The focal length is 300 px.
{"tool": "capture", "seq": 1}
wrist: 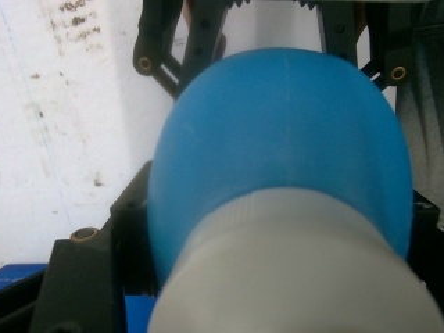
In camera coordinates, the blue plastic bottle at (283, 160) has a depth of 0.08m.
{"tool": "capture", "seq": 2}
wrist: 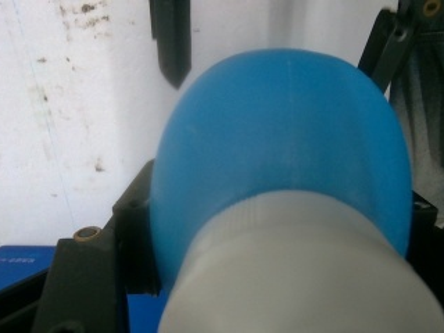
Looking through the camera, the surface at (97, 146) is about 0.28m away.
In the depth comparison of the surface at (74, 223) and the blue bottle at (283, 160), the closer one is the blue bottle at (283, 160).
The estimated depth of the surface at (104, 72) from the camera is 0.25m.
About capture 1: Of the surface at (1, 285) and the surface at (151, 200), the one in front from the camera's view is the surface at (151, 200).
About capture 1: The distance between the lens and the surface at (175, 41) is 0.23m.
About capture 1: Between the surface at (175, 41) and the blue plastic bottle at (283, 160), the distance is 0.19m.
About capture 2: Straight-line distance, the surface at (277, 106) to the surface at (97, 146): 0.23m.
